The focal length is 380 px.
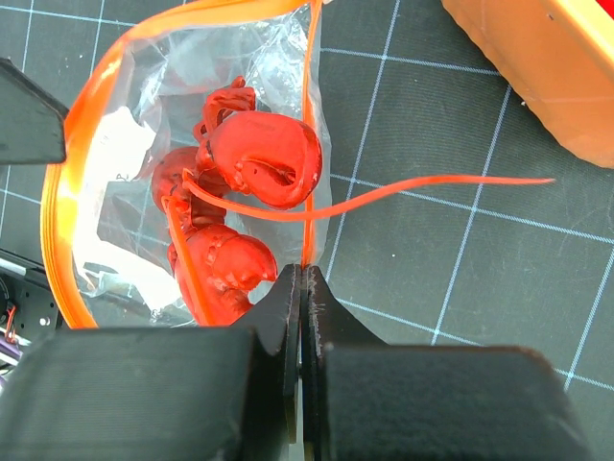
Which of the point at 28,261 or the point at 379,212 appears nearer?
the point at 379,212

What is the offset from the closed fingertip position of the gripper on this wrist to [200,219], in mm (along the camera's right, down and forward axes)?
(-43, -23, 10)

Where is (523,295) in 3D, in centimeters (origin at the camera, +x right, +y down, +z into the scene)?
(17.3, 5.2, 30.0)

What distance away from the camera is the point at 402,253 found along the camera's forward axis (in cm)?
32.6

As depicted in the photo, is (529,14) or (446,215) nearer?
(529,14)

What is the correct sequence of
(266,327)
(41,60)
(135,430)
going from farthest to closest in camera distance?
(41,60) → (266,327) → (135,430)

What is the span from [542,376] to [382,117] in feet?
1.042

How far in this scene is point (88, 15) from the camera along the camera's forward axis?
0.413m

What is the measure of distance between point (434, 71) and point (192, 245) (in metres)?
0.261

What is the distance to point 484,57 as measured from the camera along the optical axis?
0.300 meters

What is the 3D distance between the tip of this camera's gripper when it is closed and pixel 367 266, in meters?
0.195

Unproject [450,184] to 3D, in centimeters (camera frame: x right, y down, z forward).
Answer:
(11.8, -3.8, 31.2)

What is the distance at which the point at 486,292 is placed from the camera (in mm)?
308

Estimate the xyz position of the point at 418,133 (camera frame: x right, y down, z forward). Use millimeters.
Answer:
(94, -82, 318)

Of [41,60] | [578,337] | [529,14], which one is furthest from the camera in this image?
[41,60]

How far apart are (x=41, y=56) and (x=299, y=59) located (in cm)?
43.2

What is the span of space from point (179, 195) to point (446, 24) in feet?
0.899

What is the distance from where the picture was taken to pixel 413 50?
0.316m

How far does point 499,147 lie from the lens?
300 millimetres

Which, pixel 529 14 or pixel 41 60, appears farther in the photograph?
pixel 41 60

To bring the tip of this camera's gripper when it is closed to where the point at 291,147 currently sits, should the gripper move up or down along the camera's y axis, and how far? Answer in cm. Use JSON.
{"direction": "up", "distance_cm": 4.5}

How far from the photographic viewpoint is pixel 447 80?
30.9cm

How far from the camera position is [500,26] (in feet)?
0.714

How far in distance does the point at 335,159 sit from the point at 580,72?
0.197m

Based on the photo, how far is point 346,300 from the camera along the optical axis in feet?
1.125

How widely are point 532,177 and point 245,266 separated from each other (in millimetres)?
260

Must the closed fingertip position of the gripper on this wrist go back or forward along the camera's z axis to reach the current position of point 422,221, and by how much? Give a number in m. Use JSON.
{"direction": "forward", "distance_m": 0.171}
